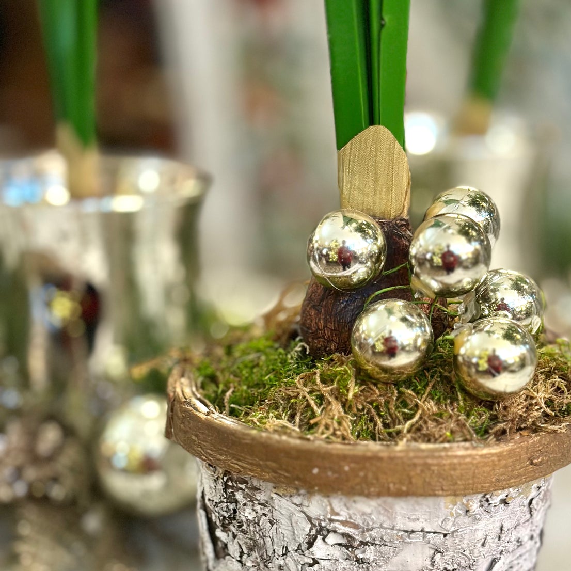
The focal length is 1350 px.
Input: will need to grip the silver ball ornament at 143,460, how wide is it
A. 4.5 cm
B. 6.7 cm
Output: A
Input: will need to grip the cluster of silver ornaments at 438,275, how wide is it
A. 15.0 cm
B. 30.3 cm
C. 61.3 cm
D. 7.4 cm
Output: D
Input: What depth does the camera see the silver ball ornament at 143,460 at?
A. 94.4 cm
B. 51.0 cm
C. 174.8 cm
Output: B
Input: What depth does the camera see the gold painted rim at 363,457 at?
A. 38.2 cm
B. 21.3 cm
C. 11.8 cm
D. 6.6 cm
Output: A
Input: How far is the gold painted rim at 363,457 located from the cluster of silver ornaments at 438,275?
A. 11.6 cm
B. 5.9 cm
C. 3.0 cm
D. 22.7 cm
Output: B
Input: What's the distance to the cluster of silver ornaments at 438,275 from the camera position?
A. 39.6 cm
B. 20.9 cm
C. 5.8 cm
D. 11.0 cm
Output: A
